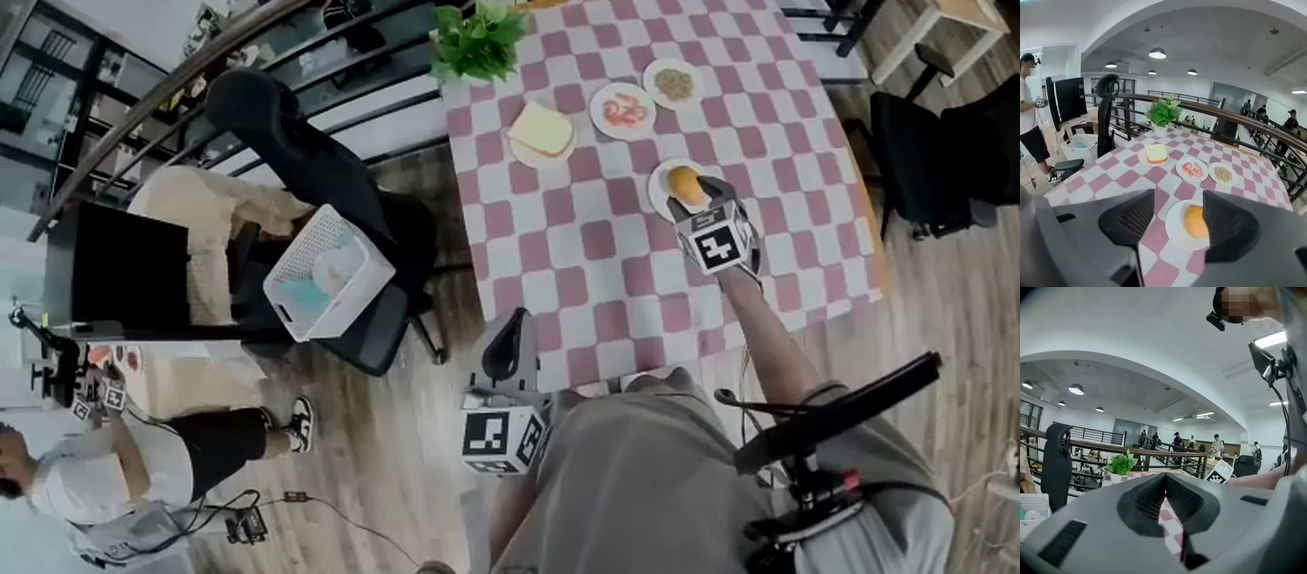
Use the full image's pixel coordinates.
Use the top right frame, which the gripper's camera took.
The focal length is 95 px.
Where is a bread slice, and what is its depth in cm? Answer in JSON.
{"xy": [1155, 154], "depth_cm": 45.3}
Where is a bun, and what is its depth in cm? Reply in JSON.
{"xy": [1193, 221], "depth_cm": 20.3}
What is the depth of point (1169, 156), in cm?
50.2
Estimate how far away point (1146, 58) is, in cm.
437.6
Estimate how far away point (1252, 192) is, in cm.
34.7
